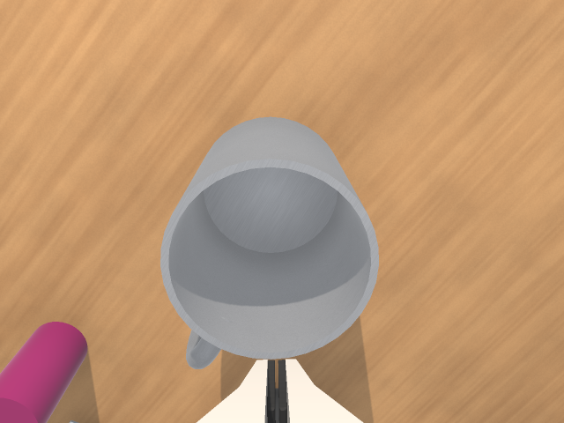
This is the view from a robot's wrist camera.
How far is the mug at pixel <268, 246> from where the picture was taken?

294 mm, roughly.

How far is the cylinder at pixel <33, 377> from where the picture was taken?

263 mm, roughly.

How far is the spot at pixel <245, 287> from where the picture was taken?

248 mm, roughly.

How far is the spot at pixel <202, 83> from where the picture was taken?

268 mm, roughly.

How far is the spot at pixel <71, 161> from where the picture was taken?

280 mm, roughly.

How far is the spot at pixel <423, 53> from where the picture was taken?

265 mm, roughly.

